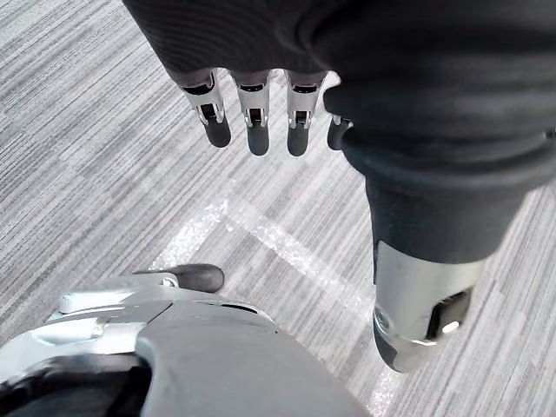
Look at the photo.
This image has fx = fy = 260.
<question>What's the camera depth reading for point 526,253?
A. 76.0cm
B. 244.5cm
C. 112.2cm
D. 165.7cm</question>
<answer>A</answer>
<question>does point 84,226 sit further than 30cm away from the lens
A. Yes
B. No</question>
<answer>A</answer>
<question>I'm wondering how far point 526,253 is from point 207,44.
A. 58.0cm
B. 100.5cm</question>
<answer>B</answer>
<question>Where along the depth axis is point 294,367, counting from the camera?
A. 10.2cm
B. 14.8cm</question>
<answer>A</answer>
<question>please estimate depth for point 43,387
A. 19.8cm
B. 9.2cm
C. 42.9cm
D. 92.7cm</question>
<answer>B</answer>
